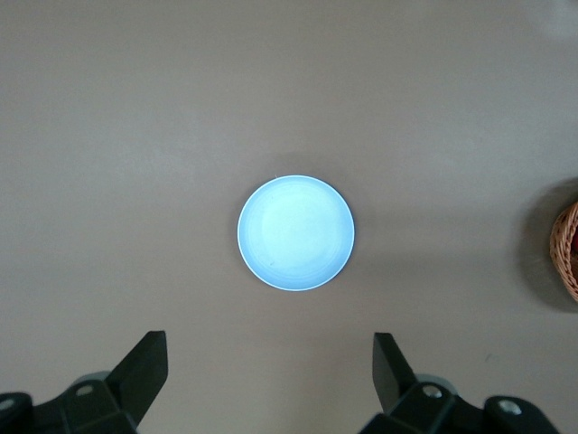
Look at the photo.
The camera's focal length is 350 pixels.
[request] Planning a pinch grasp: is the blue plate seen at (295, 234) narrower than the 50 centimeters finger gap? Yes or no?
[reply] Yes
